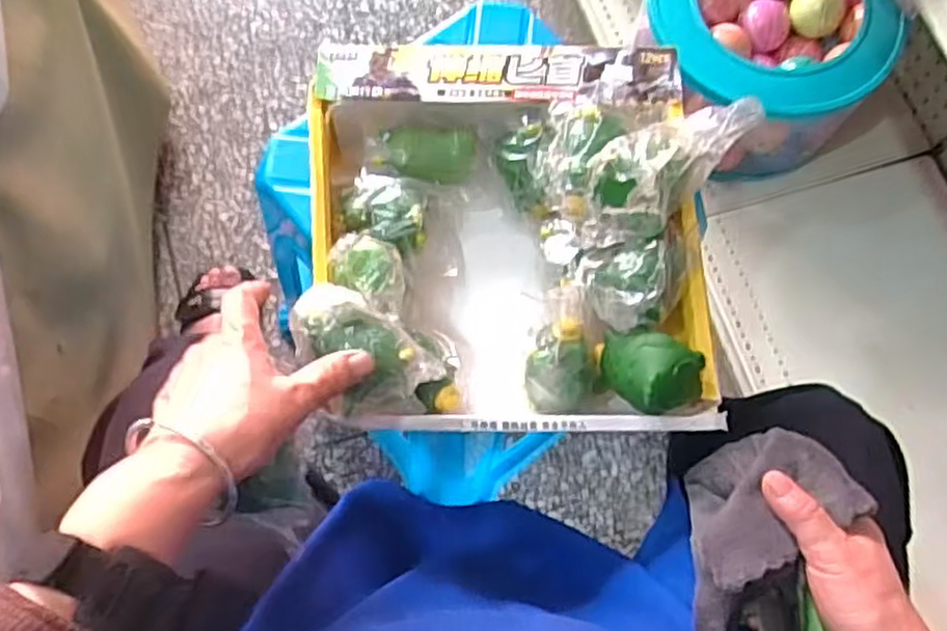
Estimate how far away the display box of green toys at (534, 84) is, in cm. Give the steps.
Endpoints: (310, 241), (701, 244)
Real size ≈ 28.3 cm
Size in pixels = √((701 - 310)² + (244 - 241)²) = 391 px
Focal length ≈ 760 px
Distance = focal length · real size / size in pixels = 760 · 28.3 / 391 = 55.0 cm
